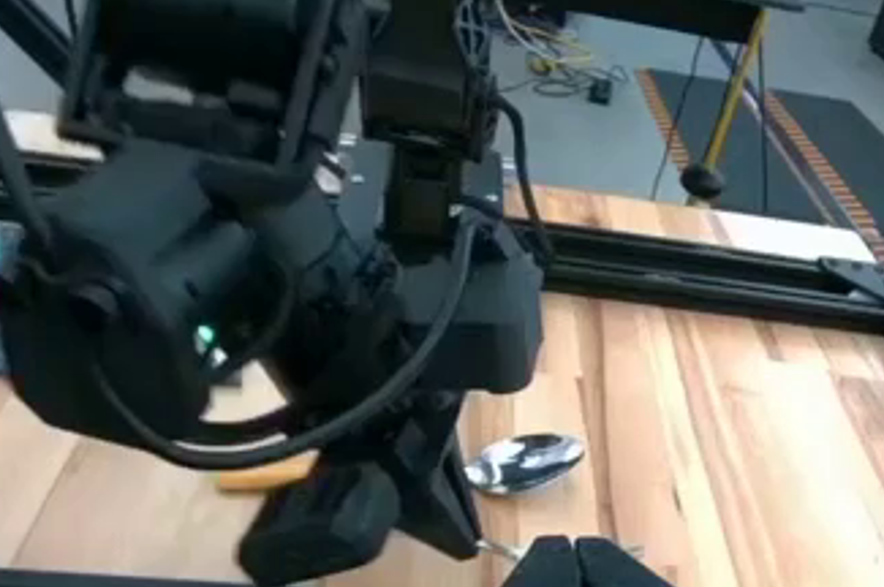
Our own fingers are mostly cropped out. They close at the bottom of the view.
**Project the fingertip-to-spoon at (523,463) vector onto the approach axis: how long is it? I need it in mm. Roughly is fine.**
337 mm along the approach axis.

